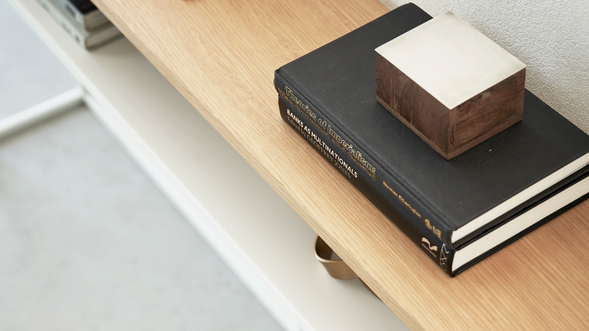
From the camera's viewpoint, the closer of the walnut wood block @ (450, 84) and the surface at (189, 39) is the walnut wood block @ (450, 84).
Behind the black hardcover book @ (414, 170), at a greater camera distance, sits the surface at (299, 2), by 221 mm.
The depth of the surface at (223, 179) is 1187 mm.
